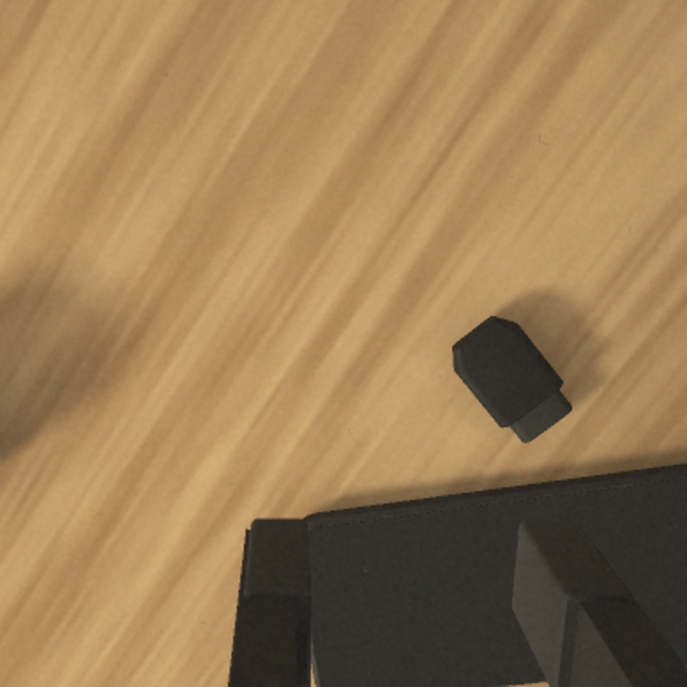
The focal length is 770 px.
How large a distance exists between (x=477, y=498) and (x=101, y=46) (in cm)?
17.8

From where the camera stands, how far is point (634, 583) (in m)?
0.25

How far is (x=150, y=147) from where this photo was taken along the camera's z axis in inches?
8.91

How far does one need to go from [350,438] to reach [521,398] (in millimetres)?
54

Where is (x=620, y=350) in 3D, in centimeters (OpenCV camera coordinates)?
(8.5, 0.2, 24.5)

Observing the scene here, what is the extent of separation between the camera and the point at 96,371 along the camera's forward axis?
240 mm

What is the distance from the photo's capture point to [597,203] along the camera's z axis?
0.771 ft

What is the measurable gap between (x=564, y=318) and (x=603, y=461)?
0.05 meters

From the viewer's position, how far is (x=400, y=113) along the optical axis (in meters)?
0.23

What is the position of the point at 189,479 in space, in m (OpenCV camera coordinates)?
(-0.051, 0.045, 0.249)

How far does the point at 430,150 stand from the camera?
0.23m

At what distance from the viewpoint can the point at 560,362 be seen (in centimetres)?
24.5

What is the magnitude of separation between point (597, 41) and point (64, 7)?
0.15 m

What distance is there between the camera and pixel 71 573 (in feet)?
0.84
